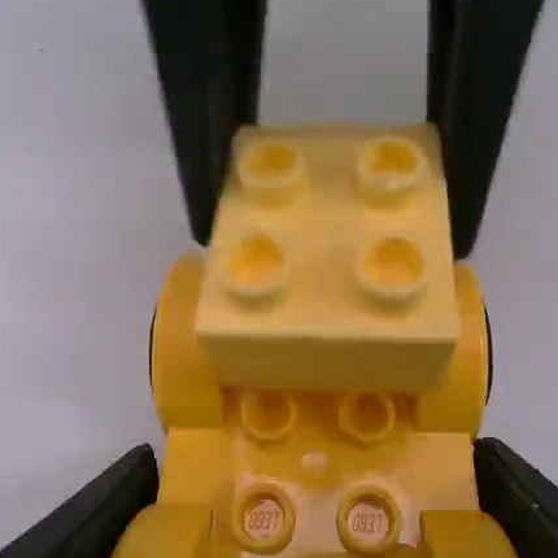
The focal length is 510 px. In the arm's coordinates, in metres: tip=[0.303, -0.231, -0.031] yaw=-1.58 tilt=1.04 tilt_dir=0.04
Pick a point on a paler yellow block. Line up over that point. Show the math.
Paler yellow block: at (327, 248)
Spot straight below the gripper: (316, 470)
Error right in the picture ≈ 0.005 m
Error up in the picture ≈ 0.019 m
Picture right, in the arm's axes = (cos(yaw), sin(yaw)) = (cos(-1.58), sin(-1.58)) = (-0.009, -1.000)
Picture up, in the arm's axes = (-sin(yaw), cos(yaw)) = (1.000, -0.009)
Move = error right × picture right + error up × picture up = 0.005 × (-0.009, -1.000) + 0.019 × (1.000, -0.009) = (0.019, -0.005) m
Target = tip + move = (0.303, -0.231) + (0.019, -0.005) = (0.322, -0.236) m
Distance to move = √(0.019² + (-0.005)²) = 0.01965 m
Lined up before moving (within 0.02 m)? 0.01965 < 0.02, so yes
